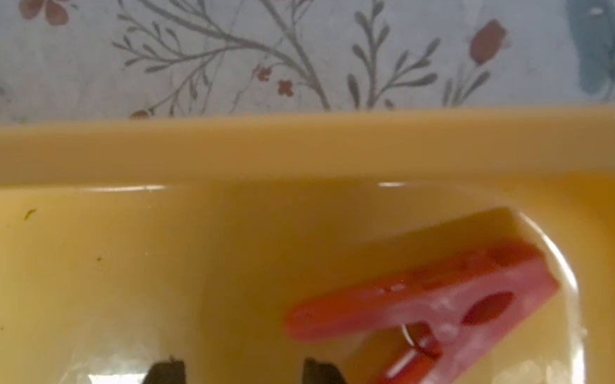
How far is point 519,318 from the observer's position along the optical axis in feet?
0.383

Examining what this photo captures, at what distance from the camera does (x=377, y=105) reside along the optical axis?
11.2 centimetres

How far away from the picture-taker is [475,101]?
114 millimetres

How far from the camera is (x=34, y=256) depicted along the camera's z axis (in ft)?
0.357

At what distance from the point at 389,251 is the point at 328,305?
18 millimetres

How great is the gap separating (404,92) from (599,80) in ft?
0.142

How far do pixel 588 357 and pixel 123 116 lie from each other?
12.0 centimetres

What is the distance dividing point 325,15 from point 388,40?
0.016 m

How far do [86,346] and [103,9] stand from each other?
0.250ft

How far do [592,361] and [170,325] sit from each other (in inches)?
3.86

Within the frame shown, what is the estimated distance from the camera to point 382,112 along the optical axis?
112 millimetres

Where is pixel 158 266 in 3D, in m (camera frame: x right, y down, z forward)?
(-0.036, 0.016, 0.112)

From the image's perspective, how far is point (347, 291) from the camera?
0.380 feet

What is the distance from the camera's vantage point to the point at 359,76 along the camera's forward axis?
11.0 cm

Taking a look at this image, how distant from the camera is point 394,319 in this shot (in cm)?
11.4

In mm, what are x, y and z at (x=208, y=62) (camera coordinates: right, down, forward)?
(-24, -29, 107)

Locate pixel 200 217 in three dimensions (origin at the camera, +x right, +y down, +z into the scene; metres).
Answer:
(-0.026, 0.005, 0.111)

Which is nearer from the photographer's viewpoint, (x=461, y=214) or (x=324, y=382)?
(x=324, y=382)

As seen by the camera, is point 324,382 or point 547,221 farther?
point 547,221

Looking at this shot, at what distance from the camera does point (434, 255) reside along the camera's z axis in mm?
117
